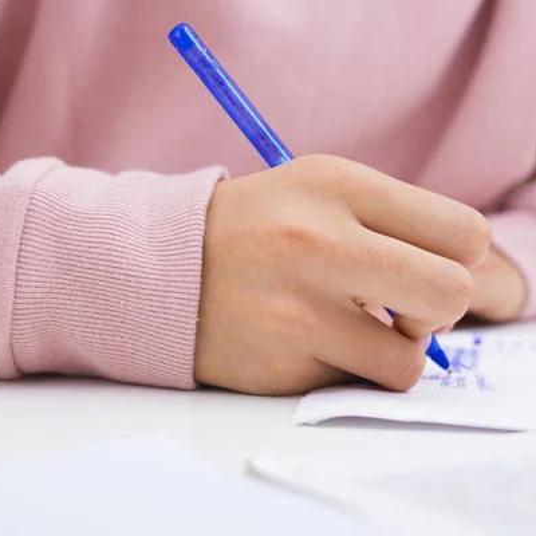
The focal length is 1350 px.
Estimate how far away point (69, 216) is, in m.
0.399
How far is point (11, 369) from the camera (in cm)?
40.6
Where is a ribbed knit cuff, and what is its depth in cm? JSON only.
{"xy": [111, 276], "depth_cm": 39.7}
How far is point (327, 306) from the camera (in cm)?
39.5
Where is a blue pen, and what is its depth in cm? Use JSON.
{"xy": [249, 119], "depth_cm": 43.2}
